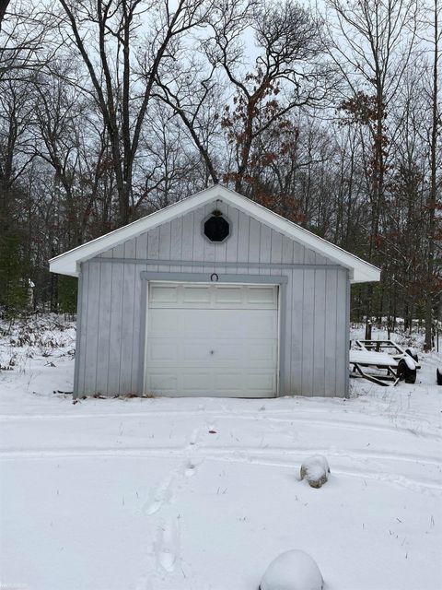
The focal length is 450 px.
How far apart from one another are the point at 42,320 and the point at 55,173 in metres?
8.39

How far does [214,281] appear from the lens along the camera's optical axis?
8203mm

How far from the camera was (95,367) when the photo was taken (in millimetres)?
7930

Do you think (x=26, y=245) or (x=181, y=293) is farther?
(x=26, y=245)

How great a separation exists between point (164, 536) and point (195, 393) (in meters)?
5.18

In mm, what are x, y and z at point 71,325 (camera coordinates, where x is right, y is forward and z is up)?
(-7215, 21594, -1487)

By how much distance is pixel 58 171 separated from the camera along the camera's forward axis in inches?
912

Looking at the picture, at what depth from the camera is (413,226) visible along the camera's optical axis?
56.7 feet

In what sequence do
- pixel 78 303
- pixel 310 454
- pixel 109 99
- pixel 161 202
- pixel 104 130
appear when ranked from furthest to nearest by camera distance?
pixel 161 202 → pixel 104 130 → pixel 109 99 → pixel 78 303 → pixel 310 454

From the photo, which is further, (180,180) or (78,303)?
(180,180)

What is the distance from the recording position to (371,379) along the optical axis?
1035 centimetres

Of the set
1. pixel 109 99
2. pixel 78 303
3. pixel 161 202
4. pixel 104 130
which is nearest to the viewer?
pixel 78 303

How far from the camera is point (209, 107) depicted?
67.8 ft

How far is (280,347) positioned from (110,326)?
311 cm

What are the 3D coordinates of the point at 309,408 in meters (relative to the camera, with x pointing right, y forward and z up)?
(1.46, 7.37, -1.87)

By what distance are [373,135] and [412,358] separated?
945cm

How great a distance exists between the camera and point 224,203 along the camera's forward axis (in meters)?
8.15

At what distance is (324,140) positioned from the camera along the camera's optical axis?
24.8 meters

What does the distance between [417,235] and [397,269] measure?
156 cm

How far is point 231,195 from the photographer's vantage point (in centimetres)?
795

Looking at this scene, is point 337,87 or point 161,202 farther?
point 161,202

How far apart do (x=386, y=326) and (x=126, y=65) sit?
17582 mm

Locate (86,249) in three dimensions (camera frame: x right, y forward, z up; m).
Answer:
(-2.34, 7.76, 0.79)
